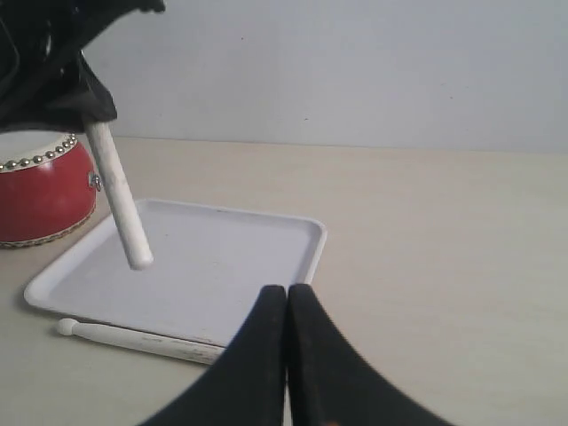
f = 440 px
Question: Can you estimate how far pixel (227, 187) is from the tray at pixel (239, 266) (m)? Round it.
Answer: 0.17m

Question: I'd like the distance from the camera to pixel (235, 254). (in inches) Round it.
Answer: 18in

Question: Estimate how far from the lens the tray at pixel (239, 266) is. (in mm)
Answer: 437mm

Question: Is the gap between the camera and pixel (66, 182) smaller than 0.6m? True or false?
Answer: true

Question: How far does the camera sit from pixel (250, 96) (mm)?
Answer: 664mm

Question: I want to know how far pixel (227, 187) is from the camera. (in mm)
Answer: 579mm

